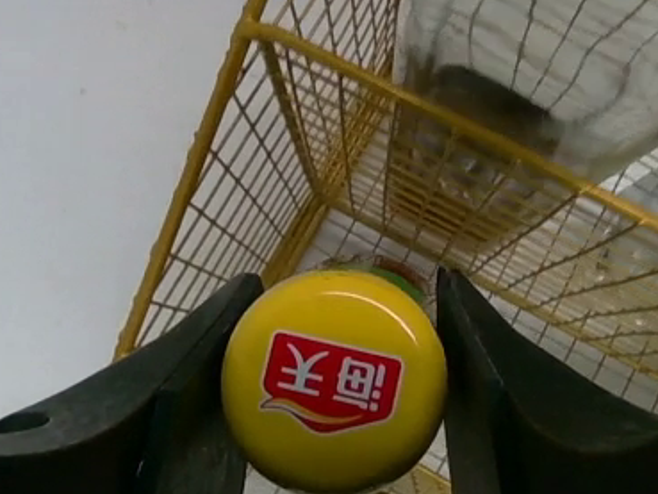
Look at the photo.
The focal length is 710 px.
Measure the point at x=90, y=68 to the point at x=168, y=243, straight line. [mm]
Approximately 230 mm.
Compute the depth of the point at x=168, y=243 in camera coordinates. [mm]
Approximately 159 mm.
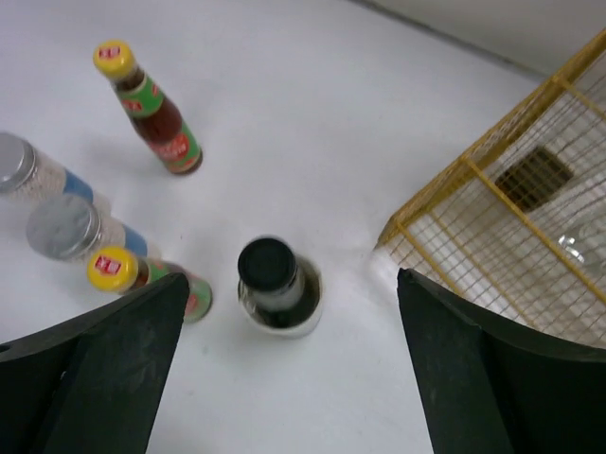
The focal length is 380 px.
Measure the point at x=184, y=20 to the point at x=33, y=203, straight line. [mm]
Approximately 369 mm.
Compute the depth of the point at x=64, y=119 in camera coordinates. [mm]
Approximately 524 mm.
